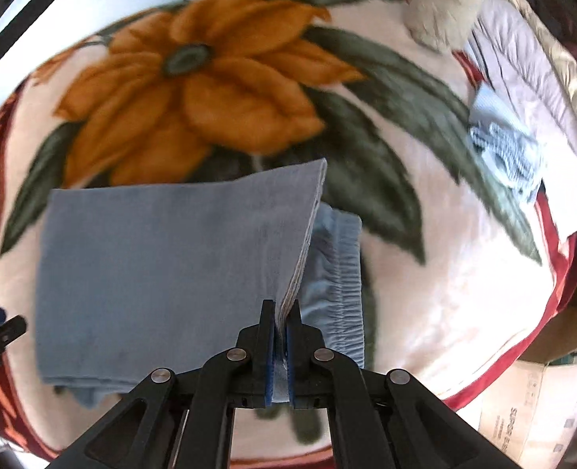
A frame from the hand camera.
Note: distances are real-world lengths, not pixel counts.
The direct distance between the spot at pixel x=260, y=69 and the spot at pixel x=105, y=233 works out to 27.1 cm.
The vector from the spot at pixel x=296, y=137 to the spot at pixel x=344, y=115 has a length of 6.4 cm.
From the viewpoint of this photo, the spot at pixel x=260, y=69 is 27.0 cm away.
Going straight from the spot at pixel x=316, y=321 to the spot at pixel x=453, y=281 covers 15.8 cm.
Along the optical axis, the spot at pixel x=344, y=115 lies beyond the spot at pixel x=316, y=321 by 8.0 cm.
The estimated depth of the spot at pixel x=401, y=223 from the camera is 20.7 cm.
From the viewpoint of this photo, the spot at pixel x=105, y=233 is 18.2 cm away.
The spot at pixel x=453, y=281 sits 20.5 cm from the camera.
